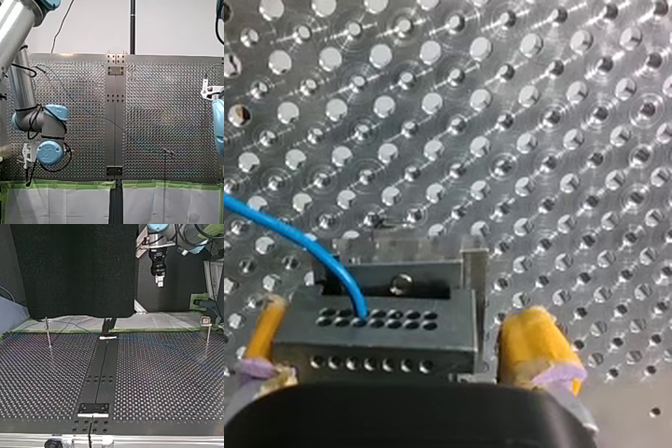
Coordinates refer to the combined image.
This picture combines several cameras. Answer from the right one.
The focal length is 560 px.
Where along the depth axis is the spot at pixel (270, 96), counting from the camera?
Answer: 22.5 centimetres from the camera.
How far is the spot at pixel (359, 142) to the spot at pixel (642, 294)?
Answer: Just about 16.2 centimetres.
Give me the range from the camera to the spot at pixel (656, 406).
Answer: I'd say 32.4 centimetres.
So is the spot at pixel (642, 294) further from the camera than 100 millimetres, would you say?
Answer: yes
